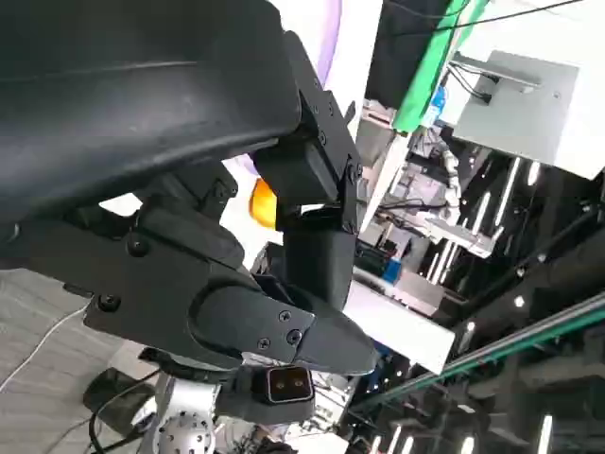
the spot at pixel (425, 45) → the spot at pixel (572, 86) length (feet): 2.8
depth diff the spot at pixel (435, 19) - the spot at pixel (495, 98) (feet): -1.8
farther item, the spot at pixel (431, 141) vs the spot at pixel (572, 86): spot at pixel (431, 141)
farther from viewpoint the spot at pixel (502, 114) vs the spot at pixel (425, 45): spot at pixel (502, 114)
